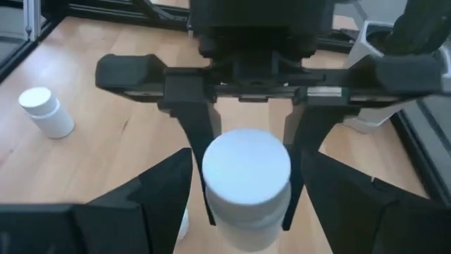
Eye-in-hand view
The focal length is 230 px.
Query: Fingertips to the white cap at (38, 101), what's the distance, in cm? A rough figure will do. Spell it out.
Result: Thirty-one centimetres
